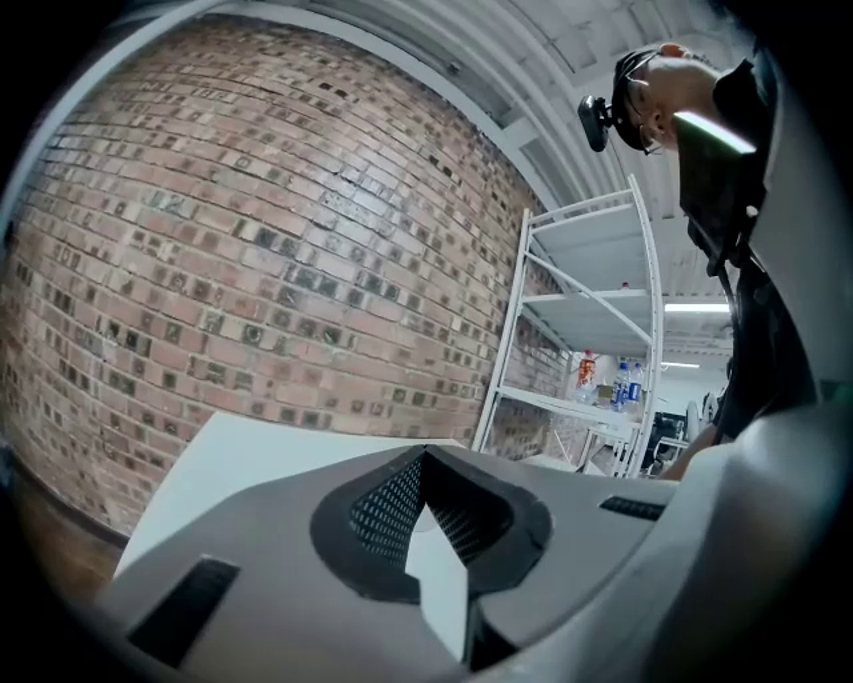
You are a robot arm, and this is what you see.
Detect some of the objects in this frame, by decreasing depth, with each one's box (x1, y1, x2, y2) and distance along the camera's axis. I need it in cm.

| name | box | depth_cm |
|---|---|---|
| white metal shelf | [529, 188, 633, 228] | 92.1 |
| white metal shelf | [520, 289, 652, 358] | 87.3 |
| white metal shelf | [498, 386, 640, 427] | 58.7 |

